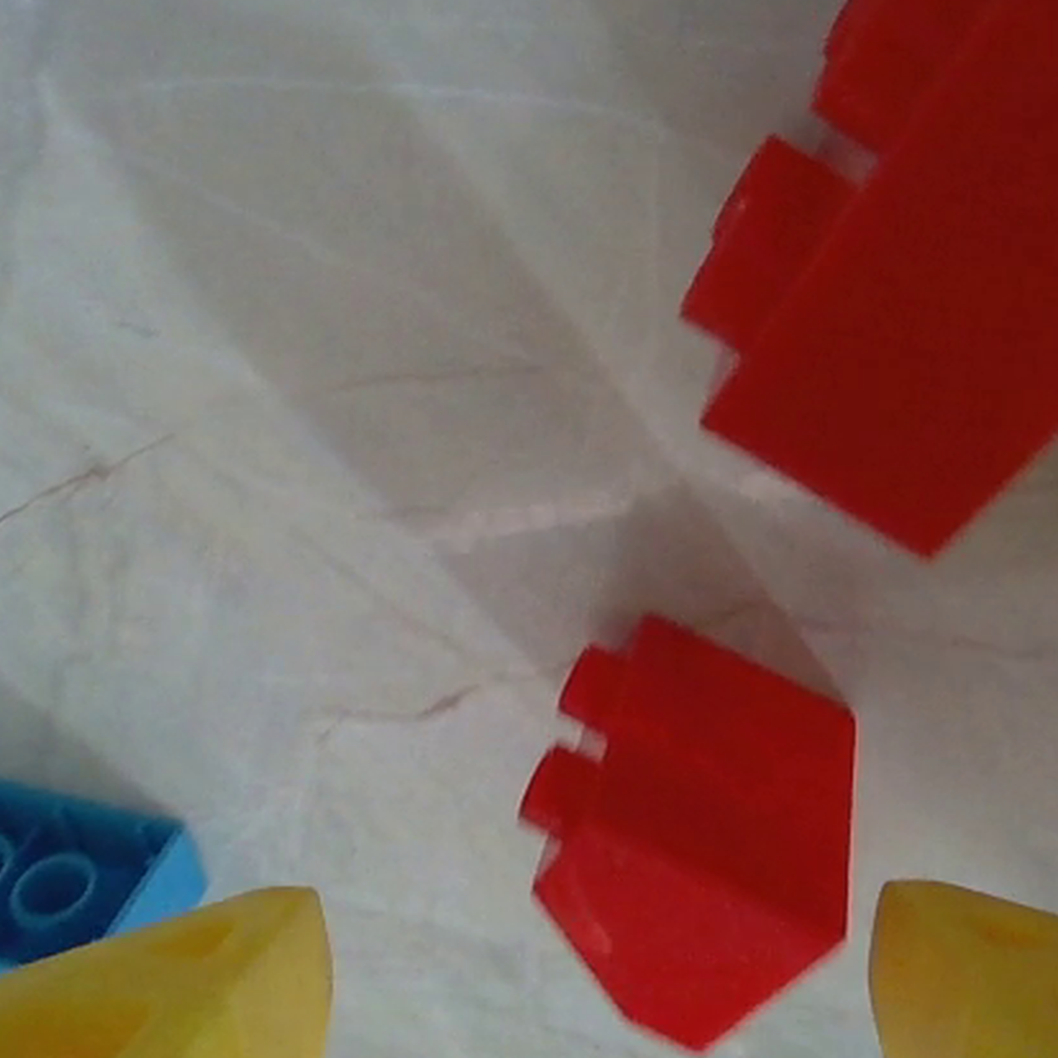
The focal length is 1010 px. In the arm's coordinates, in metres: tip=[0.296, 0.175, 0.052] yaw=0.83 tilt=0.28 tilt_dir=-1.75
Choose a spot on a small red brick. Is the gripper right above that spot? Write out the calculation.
Small red brick: at (695, 826)
Where the gripper would land: (614, 867)
Gap right in the picture ≈ 0.007 m
Gap up in the picture ≈ 0.003 m
Picture right, in the arm's axes = (cos(yaw), sin(yaw)) = (cos(0.83), sin(0.83)) = (0.675, 0.738)
Picture up, in the arm's axes = (-sin(yaw), cos(yaw)) = (-0.738, 0.675)
Move = gap right × picture right + gap up × picture up = 0.007 × (0.675, 0.738) + 0.003 × (-0.738, 0.675) = (0.003, 0.007) m
Target = tip + move = (0.296, 0.175) + (0.003, 0.007) = (0.299, 0.182) m
Length of the move = √(0.003² + 0.007²) = 0.008 m
Lined up (within 0.02 m)? 0.008 < 0.02, so yes
